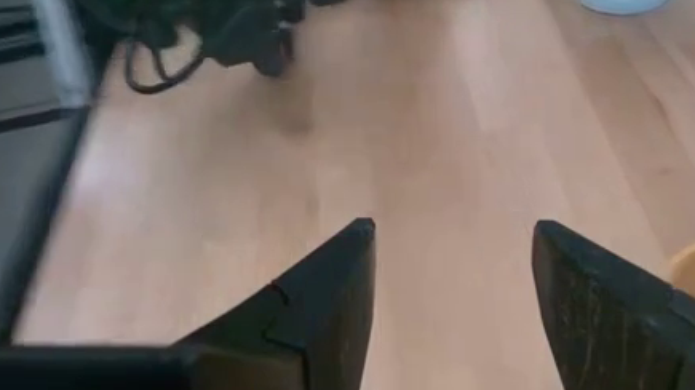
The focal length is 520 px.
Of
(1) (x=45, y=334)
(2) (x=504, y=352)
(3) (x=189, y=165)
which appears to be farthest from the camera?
(3) (x=189, y=165)

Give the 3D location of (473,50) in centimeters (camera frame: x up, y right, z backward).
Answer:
(13.8, 12.0, -47.4)

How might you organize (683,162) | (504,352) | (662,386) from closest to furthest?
1. (662,386)
2. (504,352)
3. (683,162)

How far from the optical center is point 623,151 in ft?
1.225

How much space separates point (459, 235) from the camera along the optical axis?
37.0 centimetres

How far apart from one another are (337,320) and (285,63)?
0.478 meters

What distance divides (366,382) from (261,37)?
26.7 cm

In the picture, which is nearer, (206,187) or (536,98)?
(536,98)

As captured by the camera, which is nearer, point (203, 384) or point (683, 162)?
point (203, 384)

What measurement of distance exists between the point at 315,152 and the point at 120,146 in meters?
0.200

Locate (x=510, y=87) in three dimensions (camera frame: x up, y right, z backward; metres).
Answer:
(0.095, 0.143, -0.437)

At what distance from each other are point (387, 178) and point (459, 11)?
8.44 inches

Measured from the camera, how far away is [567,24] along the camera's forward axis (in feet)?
1.519

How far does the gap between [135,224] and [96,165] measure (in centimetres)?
9.6

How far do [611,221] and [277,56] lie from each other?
0.335m

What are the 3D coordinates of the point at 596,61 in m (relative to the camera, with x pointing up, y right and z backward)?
(0.118, 0.220, -0.429)

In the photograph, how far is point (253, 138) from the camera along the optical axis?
0.480 metres

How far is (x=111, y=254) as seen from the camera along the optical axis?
444mm

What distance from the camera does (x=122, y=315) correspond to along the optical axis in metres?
0.408

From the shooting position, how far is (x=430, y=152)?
41.9 cm

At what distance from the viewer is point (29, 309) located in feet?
1.424

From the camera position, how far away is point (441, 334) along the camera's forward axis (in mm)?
334

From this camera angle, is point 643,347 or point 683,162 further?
point 683,162
